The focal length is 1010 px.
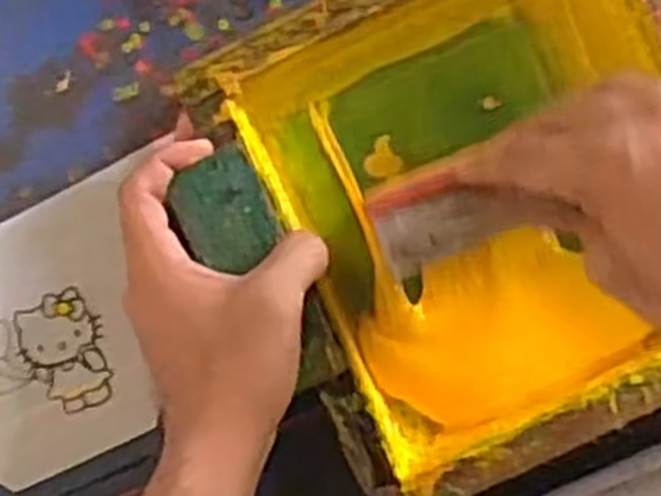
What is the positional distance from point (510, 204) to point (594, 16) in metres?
0.16

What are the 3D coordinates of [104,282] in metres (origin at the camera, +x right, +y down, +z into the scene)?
(-0.123, 0.019, 0.534)

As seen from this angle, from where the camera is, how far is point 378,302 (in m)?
0.52

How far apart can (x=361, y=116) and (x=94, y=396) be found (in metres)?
0.21

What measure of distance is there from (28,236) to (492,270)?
0.25m

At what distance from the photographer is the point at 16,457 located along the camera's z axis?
530mm

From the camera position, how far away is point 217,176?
0.47 m

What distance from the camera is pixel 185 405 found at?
1.442 ft

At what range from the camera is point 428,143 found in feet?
1.76

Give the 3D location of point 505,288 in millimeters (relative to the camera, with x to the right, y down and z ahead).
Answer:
(87, 21, 518)

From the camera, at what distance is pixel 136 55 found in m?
0.54

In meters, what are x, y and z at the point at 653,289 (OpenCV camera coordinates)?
(0.116, 0.016, 0.375)

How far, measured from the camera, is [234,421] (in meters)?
0.43

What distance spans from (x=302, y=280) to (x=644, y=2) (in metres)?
0.21

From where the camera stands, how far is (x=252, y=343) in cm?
43.0

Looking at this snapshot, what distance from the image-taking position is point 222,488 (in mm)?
427
